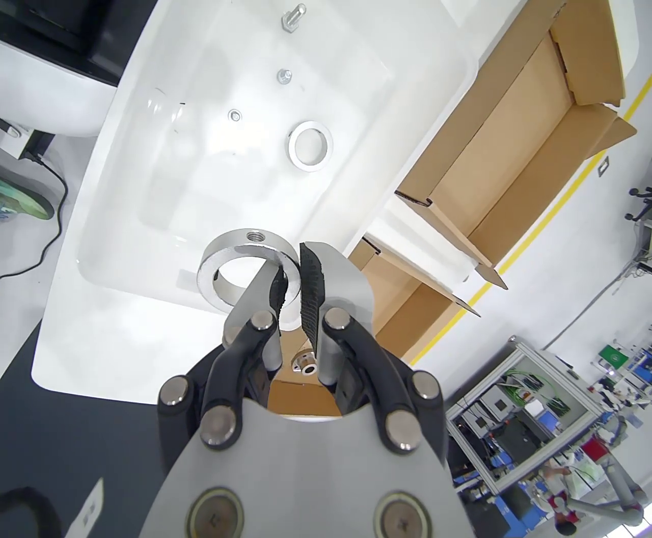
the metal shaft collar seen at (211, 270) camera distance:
0.12 meters
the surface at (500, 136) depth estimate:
0.34 meters
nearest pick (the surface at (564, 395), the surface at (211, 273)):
The surface at (211, 273)
